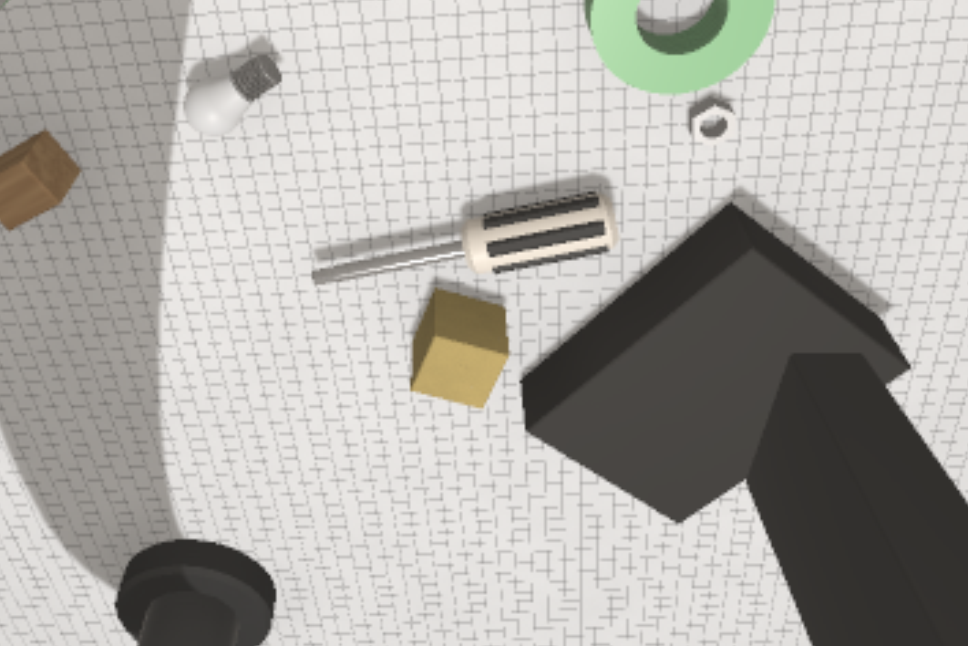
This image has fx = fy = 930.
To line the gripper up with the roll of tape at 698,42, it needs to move 116 millimetres right.
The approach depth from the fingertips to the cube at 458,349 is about 216 millimetres.
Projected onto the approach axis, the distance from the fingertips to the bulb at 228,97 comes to 236 millimetres.
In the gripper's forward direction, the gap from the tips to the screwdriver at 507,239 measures 227 millimetres.
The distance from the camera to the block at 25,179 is 364 millimetres.
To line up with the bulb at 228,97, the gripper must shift left.
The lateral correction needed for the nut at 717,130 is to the right.
